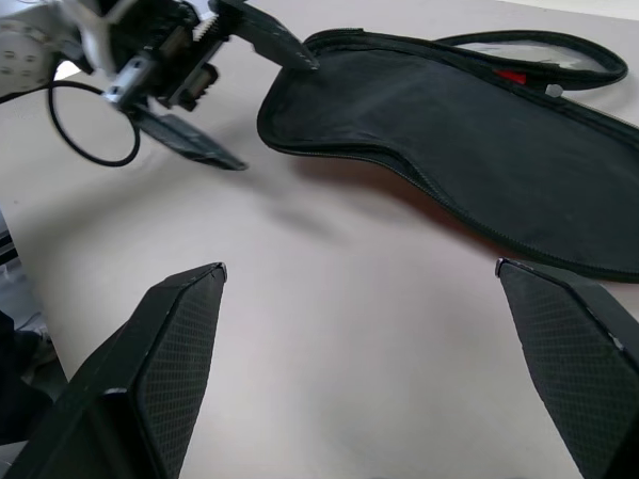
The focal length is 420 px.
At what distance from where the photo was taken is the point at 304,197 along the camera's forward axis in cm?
30.4

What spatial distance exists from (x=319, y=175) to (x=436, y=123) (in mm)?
91

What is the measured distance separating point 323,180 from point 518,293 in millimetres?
228

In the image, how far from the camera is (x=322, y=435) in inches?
7.49

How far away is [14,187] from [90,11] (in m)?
0.222

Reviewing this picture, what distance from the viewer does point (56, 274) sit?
291 millimetres

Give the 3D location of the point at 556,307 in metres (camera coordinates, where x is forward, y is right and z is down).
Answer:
(0.080, 0.045, 0.013)

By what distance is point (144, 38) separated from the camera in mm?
237

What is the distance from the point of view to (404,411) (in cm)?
19.0

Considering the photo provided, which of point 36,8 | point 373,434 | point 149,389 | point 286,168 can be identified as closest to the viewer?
point 149,389

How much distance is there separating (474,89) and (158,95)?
233 millimetres

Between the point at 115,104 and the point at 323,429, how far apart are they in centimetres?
21.2

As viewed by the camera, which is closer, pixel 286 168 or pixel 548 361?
pixel 548 361

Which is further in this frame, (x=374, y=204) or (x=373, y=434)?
(x=374, y=204)

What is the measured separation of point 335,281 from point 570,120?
21.4 centimetres

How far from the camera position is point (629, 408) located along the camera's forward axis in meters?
0.061

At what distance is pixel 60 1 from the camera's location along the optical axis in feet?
0.782

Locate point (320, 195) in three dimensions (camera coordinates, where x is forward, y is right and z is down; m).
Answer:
(0.303, 0.001, -0.031)

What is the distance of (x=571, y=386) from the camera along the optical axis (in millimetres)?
75

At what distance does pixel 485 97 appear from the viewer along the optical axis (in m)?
0.322

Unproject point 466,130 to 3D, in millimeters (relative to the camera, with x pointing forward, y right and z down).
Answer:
(288, 101, -75)

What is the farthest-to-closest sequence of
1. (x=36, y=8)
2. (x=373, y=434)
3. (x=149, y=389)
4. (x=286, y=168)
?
(x=286, y=168)
(x=36, y=8)
(x=373, y=434)
(x=149, y=389)
